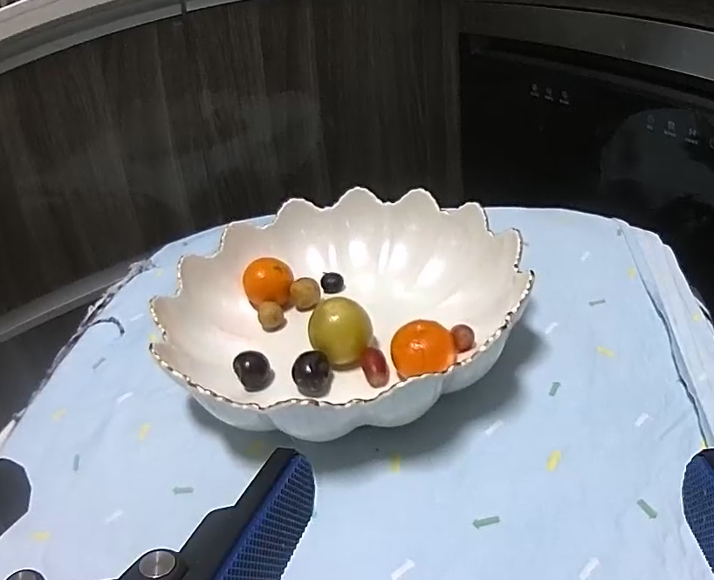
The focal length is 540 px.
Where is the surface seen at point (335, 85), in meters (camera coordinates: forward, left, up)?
(0.748, 0.042, 0.294)

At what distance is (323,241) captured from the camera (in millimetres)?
504

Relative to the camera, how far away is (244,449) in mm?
350

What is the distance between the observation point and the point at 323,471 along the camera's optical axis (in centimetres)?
32.4

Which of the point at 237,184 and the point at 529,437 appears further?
the point at 237,184

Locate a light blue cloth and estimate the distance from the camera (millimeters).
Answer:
(491, 574), 243 millimeters

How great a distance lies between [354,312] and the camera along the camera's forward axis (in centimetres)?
38.4

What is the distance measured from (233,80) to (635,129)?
1.674 feet

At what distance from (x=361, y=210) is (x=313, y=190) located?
1.059 ft

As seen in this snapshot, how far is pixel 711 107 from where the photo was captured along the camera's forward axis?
41.9 cm

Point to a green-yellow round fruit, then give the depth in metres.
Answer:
(339, 330), 0.379 metres

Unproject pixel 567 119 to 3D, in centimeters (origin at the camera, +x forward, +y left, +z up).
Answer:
(61.0, -25.2, 21.5)

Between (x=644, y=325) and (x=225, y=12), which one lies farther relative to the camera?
(x=225, y=12)

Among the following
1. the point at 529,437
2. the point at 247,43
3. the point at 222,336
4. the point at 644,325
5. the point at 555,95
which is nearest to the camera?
the point at 529,437

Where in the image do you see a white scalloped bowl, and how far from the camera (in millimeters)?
[404, 242], 485 millimeters

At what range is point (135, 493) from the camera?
32.7cm

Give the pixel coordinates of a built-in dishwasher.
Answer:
(666,155)

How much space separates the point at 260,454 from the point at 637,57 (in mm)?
519

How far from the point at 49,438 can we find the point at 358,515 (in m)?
0.27

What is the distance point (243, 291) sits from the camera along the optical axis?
0.47 meters

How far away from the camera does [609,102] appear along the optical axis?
1.769ft
